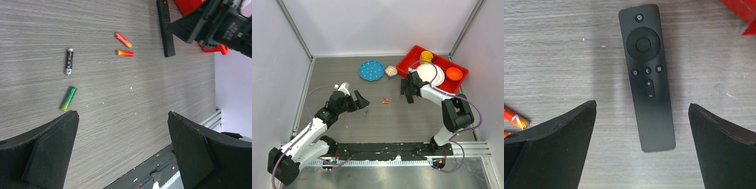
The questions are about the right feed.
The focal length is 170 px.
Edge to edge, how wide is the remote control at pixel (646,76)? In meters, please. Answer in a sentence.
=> It measures about 0.037 m.
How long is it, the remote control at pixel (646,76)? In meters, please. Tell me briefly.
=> close to 0.151 m
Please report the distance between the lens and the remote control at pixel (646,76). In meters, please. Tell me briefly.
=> Roughly 0.170 m.
